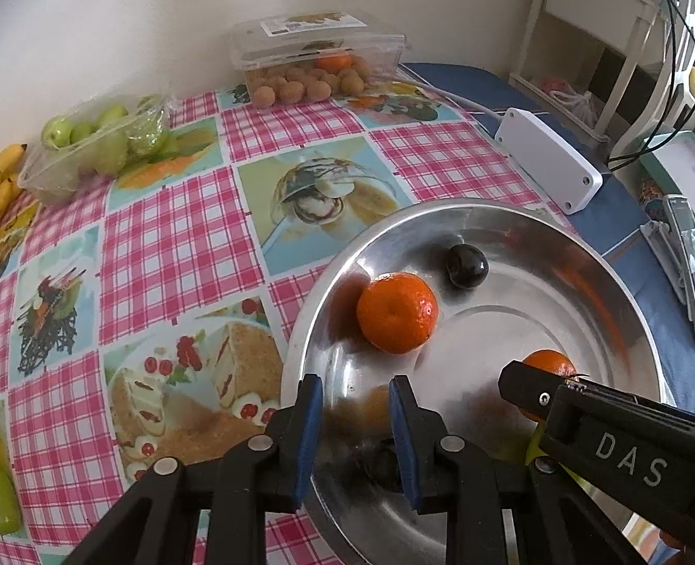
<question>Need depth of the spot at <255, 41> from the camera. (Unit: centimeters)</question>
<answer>23.2 centimeters</answer>
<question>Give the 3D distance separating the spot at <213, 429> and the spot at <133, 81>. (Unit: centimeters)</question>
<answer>40.6 centimeters</answer>
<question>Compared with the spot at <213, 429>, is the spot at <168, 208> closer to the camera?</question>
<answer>no</answer>
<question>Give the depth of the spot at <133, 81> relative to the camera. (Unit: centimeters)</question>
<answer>26.7 centimeters</answer>
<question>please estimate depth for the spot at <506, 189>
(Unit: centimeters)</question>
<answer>24.3 centimeters</answer>
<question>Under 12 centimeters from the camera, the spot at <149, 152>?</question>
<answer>no</answer>
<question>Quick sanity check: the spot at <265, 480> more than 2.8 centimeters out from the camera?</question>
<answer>yes</answer>
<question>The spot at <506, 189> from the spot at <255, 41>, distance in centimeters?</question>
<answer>27.4 centimeters</answer>
